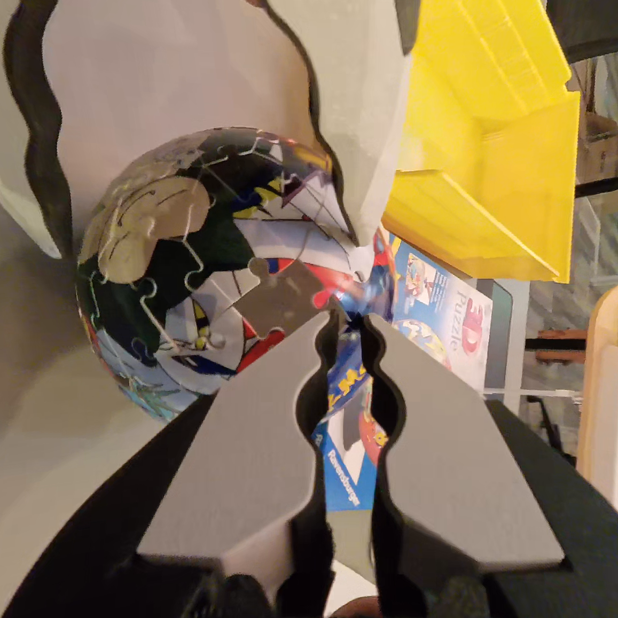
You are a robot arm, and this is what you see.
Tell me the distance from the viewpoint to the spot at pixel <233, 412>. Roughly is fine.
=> 0.09 m
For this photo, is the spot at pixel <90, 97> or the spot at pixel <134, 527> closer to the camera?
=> the spot at pixel <134, 527>
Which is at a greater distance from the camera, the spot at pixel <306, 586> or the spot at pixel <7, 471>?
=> the spot at pixel <306, 586>
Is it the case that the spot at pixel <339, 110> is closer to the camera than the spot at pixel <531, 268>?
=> yes
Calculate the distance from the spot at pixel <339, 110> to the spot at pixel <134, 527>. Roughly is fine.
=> 0.10 m
